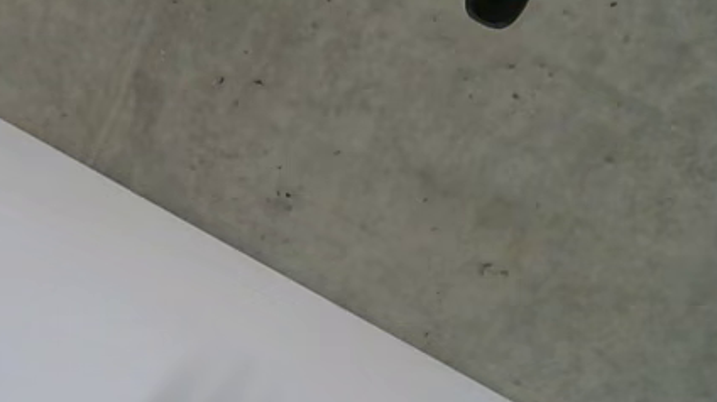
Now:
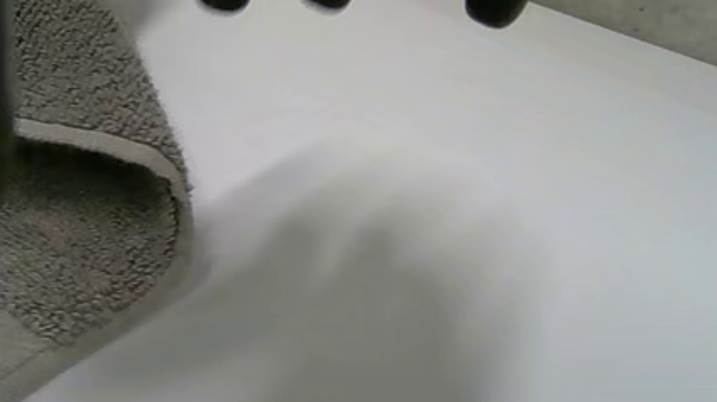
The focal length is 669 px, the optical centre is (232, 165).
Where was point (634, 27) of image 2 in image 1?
[257, 252]
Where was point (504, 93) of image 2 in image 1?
[119, 338]
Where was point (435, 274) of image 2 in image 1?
out of view
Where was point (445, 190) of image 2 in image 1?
out of view
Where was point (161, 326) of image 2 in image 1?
out of view
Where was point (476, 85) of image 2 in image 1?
[94, 330]
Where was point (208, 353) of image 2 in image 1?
out of view
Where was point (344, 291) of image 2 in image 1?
out of view
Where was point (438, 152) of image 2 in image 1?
out of view
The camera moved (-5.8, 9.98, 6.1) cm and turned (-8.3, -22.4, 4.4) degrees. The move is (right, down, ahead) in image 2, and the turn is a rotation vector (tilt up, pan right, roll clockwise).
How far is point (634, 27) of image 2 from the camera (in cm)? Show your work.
In image 1: (257, 252)
Lens distortion: small
With the camera's turn undone = (257, 252) rotated by (8.3, 22.4, -4.4) degrees = (540, 144)
Parallax in y = 144 - 27 = 117 px
Pixels from centre = 144 - 165 = -21 px
Depth = (focal length * move down - pixels from centre * move ahead) / parallax = (669 * 9.98 - (-21) * 6.1) / 117 = (6676.62 - (-128.1)) / 117 = 6804.72 / 117 = 58.2 cm
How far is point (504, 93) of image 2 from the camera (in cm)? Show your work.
In image 1: (119, 338)
Lens distortion: small
With the camera's turn undone = (119, 338) rotated by (8.3, 22.4, -4.4) degrees = (394, 236)
Parallax in y = 236 - 93 = 143 px
Pixels from centre = 236 - 165 = 71 px
Depth = (focal length * move down - pixels from centre * move ahead) / parallax = (669 * 9.98 - 71 * 6.1) / 143 = (6676.62 - 433.1) / 143 = 6243.52 / 143 = 43.7 cm
